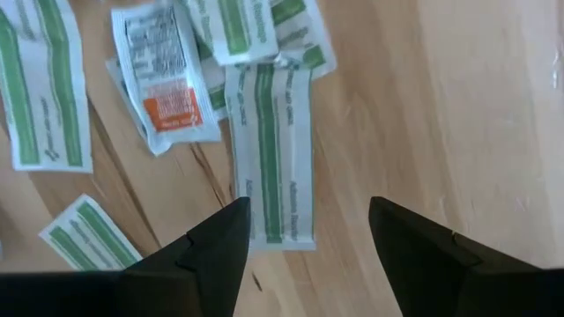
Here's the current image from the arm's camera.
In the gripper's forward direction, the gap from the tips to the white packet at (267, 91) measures 23 mm.
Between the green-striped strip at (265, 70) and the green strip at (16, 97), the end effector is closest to the green-striped strip.
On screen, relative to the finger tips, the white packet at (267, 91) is higher.
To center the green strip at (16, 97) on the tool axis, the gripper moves 126 mm left and 38 mm up.
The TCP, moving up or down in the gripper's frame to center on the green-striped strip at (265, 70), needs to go 48 mm up.
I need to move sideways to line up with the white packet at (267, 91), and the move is 19 mm left.
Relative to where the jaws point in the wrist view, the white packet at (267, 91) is 40 mm up.
